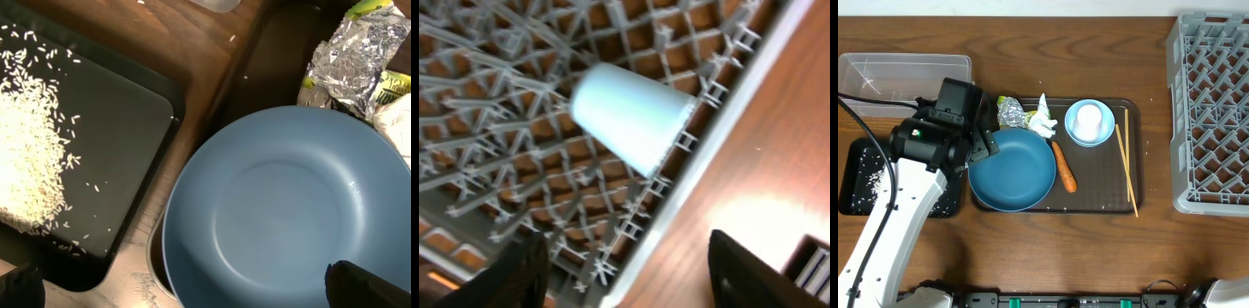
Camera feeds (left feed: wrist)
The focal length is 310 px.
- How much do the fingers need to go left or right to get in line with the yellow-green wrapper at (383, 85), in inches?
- right by 6.7 in
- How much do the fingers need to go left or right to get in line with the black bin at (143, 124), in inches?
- left by 1.4 in
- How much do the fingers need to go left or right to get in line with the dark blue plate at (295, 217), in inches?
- right by 4.0 in
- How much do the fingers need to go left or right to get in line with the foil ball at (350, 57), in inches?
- right by 5.1 in
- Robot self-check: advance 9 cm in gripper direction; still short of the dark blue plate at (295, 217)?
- yes
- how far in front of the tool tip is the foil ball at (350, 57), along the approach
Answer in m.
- approx. 0.181 m
